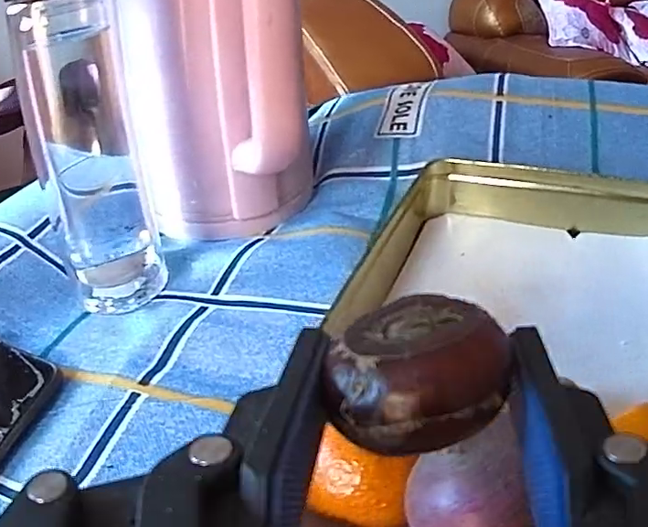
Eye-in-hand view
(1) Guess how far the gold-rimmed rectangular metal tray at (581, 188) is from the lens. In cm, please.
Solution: 31.4 cm
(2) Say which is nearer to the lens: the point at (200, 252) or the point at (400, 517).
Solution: The point at (400, 517)
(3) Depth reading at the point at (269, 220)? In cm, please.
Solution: 38.5 cm
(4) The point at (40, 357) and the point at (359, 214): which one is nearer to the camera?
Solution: The point at (40, 357)
